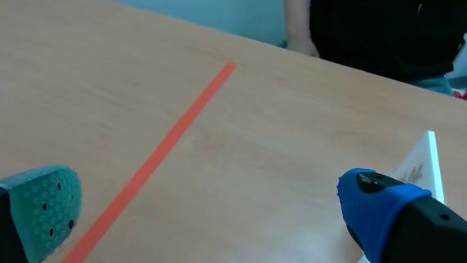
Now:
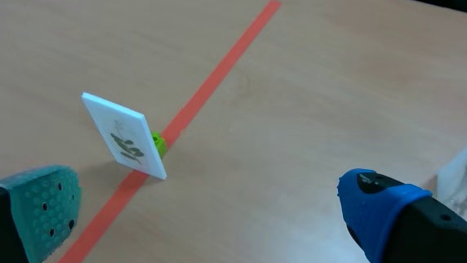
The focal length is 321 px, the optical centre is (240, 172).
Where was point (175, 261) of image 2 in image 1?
out of view
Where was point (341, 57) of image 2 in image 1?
[287, 114]
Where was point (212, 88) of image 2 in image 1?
[175, 140]
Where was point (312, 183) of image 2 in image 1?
[260, 224]
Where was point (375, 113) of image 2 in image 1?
[314, 163]
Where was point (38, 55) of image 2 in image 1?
[12, 108]
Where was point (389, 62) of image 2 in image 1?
[326, 119]
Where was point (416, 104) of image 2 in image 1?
[348, 154]
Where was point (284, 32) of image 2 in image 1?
[238, 91]
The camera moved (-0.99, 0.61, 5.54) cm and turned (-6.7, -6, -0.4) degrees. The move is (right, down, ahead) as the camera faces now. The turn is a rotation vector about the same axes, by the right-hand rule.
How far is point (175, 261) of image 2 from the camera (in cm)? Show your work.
In image 1: out of view, so can't triangulate
Depth by eye ≈ 30.1 cm
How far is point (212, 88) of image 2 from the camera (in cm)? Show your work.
In image 1: (175, 140)
Lens distortion: small
With the camera's turn undone = (175, 140) rotated by (6.7, 6, 0.4) degrees = (209, 102)
Shift in y = 102 − 88 = 14 px
Pixels from centre = 102 − 172 = -70 px
Depth = (focal length × move down − pixels from centre × move ahead) ÷ shift = (321 × 0.61 − (-70) × 5.54) ÷ 14 = (195.81 − (-387.8)) ÷ 14 = 583.61 ÷ 14 = 41.7 cm
